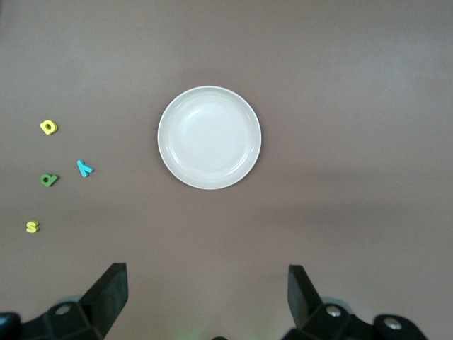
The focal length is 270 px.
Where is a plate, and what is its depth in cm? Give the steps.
Position in the image: (209, 131)
Edge pixels: (209, 86), (209, 189)
Span in pixels = 189 − 86 = 103 px
True span ≈ 20.0 cm
Distance from the camera = focal length × true span / span in pixels = 270 × 20.0 / 103 = 52.4 cm
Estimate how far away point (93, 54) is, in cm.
51.0
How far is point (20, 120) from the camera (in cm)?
53.5
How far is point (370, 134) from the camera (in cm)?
55.1
